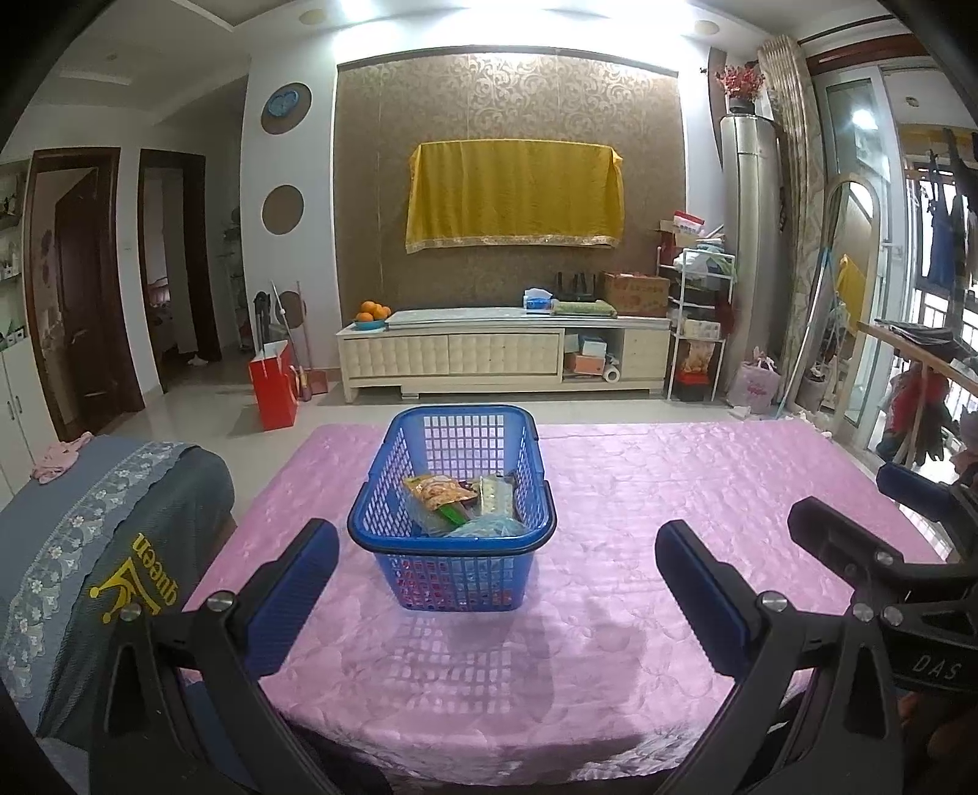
Prompt: Let's figure out how wide the blue basket at pixel (x=463, y=575) is. Report lengths in cm. Number only.
Response: 17.7

Prompt: What is the distance between the blue basket at pixel (x=463, y=575) and the pink quilt at pixel (x=596, y=680), measured point to point? Report lengths in cm. Number only.
Response: 15.8

Prompt: At what distance from the camera does the blue basket at pixel (x=463, y=575) appear? Report lengths in cm. Number only.
Response: 30.4

